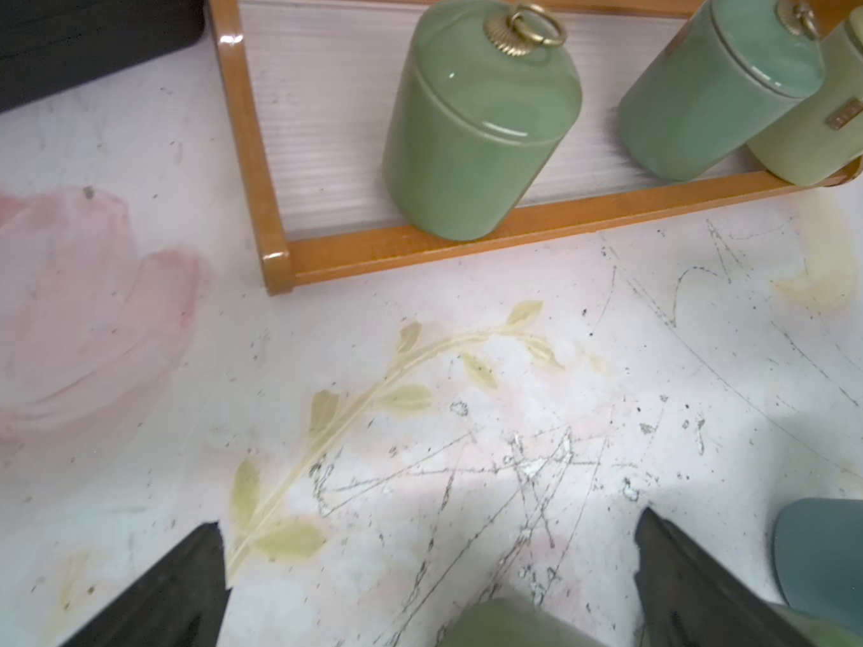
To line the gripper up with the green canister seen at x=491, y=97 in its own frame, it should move 2 cm right and 8 cm up.
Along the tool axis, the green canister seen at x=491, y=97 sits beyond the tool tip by 11 cm.
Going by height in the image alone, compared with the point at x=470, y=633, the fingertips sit higher.
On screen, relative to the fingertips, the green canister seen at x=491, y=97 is higher.
